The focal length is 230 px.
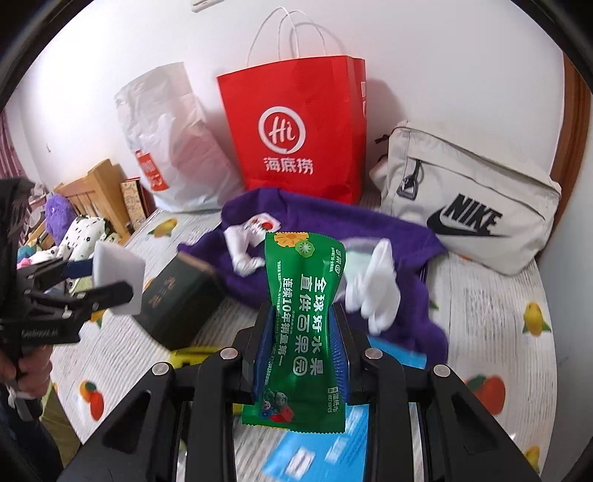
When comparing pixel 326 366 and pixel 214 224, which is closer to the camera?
pixel 326 366

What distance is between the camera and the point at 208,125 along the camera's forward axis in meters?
0.481

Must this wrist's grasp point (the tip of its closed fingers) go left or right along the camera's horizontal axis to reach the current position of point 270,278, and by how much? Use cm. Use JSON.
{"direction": "left", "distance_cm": 1.9}

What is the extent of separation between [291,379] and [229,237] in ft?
0.912

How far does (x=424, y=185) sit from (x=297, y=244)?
263 mm

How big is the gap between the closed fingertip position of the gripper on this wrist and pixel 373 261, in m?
0.125

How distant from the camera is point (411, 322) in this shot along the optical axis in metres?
0.223

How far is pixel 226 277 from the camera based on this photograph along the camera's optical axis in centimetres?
28.8

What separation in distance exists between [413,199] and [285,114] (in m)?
0.237

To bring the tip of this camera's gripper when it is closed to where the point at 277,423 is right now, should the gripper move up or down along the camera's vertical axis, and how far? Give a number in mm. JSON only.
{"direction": "down", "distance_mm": 50}

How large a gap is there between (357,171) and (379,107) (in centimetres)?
14.8

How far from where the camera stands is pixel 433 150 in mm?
275

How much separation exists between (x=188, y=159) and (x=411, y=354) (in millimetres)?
457

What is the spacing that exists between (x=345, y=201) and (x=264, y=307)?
1.023 feet

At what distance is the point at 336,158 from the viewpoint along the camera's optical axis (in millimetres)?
333

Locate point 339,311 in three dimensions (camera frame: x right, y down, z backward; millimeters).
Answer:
(19, 30, -111)

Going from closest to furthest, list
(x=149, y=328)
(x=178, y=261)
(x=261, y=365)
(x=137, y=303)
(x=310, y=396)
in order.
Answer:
1. (x=261, y=365)
2. (x=310, y=396)
3. (x=137, y=303)
4. (x=149, y=328)
5. (x=178, y=261)

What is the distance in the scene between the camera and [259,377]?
73 mm

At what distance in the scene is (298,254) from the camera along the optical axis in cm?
13.9

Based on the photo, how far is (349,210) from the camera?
14.63 inches

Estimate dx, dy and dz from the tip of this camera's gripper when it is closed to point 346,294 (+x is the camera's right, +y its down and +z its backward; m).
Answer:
(0.056, 0.017, -0.149)

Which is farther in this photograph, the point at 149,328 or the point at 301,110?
the point at 301,110

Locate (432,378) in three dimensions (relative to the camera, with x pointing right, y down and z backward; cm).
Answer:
(4.5, 4.3, -6.0)

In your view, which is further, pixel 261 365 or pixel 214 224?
pixel 214 224

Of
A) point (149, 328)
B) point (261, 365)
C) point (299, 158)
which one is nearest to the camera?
point (261, 365)

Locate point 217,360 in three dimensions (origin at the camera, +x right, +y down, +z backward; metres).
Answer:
(-0.030, 0.039, -0.072)

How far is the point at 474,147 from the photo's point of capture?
0.239 metres
